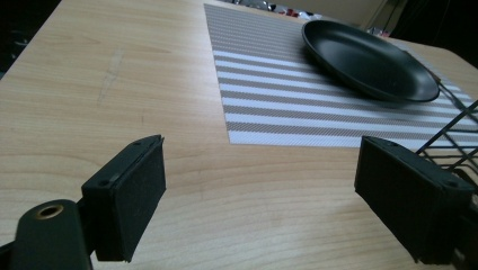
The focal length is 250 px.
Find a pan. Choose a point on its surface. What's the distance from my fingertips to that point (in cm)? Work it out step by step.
Where the fingertips would meet: pixel (259, 151), depth ~ 11.4 cm
Pan: pixel (365, 60), depth ~ 39.9 cm
Ahead = object depth - fingertip depth = 39.9 - 11.4 = 28.5 cm
Right of the fingertips ~ 19.8 cm
Down from the fingertips ~ -13.1 cm
Total distance = sqrt(ahead**2 + right**2 + down**2) = sqrt(28.5**2 + 19.8**2 + (-13.1)**2) = 37.1 cm
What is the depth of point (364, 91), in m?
0.322
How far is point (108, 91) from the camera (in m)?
0.218
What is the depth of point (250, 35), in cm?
37.4
